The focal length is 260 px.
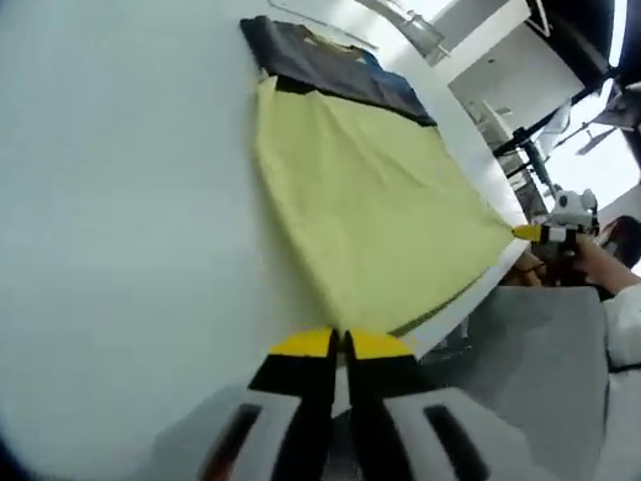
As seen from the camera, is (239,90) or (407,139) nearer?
(239,90)

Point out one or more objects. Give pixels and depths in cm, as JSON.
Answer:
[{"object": "yellow garment", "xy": [366, 209], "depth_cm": 20.5}]

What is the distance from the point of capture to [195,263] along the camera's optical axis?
0.435 feet

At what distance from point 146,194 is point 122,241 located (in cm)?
3.3

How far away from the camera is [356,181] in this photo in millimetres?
214

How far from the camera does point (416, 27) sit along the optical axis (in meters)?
2.05

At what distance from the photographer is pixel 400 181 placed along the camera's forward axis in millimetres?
246

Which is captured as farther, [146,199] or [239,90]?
[239,90]

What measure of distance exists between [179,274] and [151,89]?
15.7 cm

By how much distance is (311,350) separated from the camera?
97mm

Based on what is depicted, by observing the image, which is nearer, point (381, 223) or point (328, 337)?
point (328, 337)

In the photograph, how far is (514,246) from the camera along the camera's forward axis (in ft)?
1.47

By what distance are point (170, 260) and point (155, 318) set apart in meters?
0.03

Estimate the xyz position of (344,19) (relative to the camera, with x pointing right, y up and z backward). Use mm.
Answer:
(51, 568, -488)

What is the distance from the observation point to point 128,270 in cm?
10.9

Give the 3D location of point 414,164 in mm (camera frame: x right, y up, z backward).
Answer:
(112, 89, -285)

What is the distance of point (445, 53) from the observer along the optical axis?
8.870 feet

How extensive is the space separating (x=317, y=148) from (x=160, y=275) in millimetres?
156
